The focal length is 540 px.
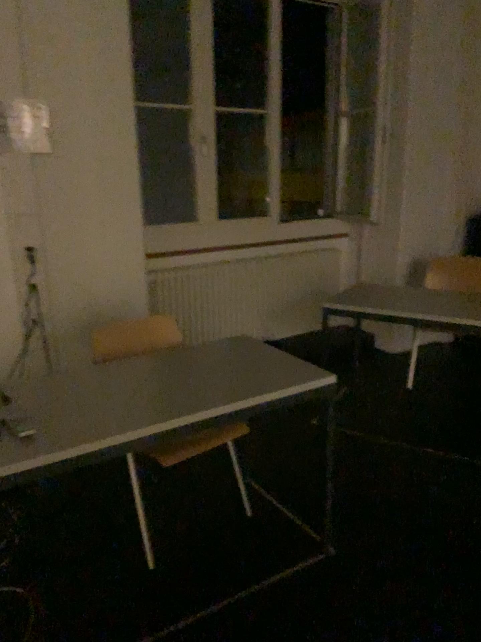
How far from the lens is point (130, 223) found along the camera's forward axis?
111 inches

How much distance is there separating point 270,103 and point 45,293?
85.2 inches

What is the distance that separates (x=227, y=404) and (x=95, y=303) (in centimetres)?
139

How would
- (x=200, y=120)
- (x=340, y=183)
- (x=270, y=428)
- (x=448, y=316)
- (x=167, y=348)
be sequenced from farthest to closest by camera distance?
(x=340, y=183)
(x=200, y=120)
(x=270, y=428)
(x=448, y=316)
(x=167, y=348)

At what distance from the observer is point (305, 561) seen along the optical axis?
2.01 metres

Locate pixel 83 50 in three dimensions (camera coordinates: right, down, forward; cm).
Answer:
(-74, -125, 254)

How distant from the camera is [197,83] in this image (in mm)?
3475

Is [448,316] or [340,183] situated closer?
[448,316]

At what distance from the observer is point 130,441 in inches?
60.4

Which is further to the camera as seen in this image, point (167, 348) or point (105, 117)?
point (105, 117)

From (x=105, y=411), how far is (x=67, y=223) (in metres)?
1.35

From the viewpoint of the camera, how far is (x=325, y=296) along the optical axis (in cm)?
421

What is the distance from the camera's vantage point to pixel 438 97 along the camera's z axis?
13.1 feet

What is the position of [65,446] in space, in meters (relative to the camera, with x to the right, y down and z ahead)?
(-0.47, 0.35, 1.44)

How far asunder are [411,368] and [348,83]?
2217mm

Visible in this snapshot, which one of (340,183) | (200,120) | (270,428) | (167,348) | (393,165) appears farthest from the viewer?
(340,183)

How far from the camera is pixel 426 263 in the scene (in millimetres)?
4223

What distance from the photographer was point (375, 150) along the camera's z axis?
3.99m

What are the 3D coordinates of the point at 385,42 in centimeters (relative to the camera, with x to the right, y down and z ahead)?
(104, -193, 382)

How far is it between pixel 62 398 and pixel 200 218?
219cm

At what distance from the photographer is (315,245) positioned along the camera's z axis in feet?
13.9

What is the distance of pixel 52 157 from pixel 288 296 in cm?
204

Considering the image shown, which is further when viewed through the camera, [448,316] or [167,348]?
[448,316]
